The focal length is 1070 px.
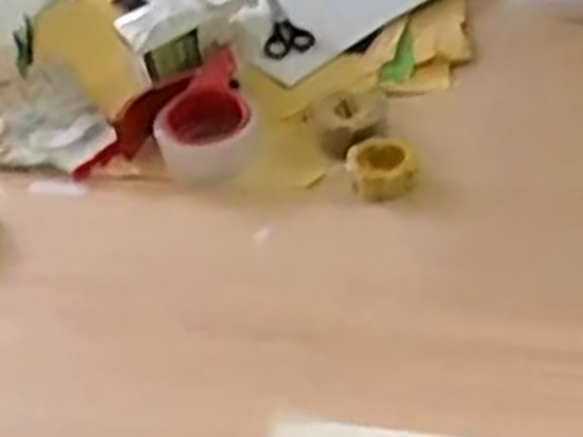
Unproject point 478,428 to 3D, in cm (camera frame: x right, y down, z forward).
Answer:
(13.6, 15.3, 76.8)

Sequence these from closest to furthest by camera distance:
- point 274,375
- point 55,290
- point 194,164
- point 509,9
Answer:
point 274,375 → point 55,290 → point 194,164 → point 509,9

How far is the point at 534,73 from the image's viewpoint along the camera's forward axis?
1.061m

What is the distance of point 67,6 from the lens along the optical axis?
1256 mm

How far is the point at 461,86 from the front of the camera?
1.061 meters

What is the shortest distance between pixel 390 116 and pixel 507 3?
256mm

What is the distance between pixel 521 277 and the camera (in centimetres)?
86.8

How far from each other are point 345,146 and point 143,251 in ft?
0.693

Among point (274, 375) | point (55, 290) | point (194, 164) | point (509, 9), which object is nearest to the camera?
point (274, 375)

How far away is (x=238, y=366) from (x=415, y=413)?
0.138 m

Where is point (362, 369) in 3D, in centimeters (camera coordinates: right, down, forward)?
(5.4, 11.6, 81.9)

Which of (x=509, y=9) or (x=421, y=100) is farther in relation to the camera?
(x=509, y=9)

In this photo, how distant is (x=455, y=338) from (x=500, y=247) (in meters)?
0.103

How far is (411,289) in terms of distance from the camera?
876 millimetres

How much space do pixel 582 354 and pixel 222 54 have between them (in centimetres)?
47.9

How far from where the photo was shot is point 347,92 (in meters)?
1.036

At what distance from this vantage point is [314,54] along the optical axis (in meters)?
1.147

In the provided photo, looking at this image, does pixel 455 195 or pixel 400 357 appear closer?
pixel 400 357

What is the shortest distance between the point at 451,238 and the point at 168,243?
243 mm

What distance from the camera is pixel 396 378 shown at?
81.3 centimetres

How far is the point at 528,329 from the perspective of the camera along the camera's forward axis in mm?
830

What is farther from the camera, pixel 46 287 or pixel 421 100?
pixel 421 100

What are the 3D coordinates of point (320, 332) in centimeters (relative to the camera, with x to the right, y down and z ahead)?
(2.3, 9.0, 84.4)
